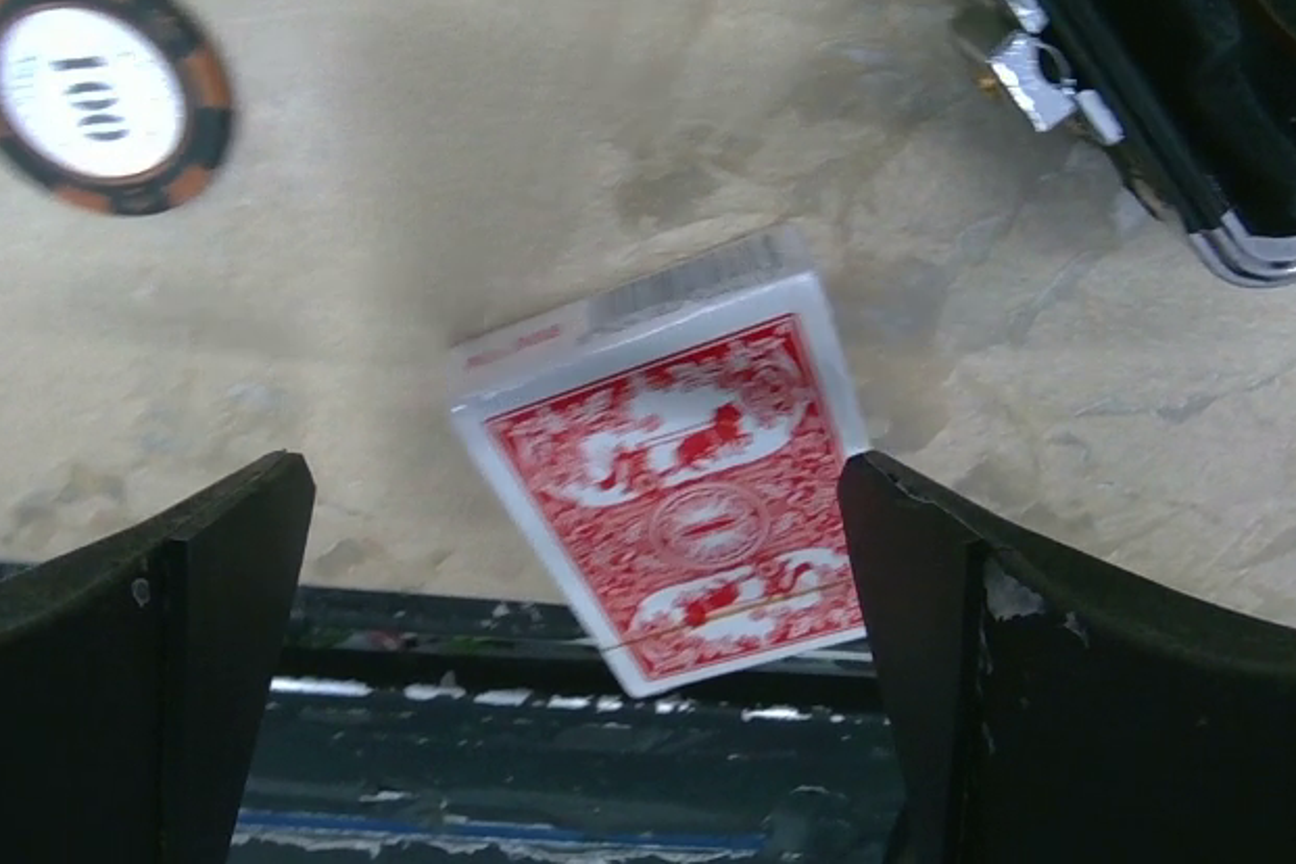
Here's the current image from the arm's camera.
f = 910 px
Looking at this photo, what's the depth of the red-backed card deck (cm)? Round it.

About 16cm from the camera.

the depth at the briefcase (cm)? Round it.

That's 11cm.

Looking at the red-backed card deck, how wide is it (cm)? Round it.

I'd estimate 7cm.

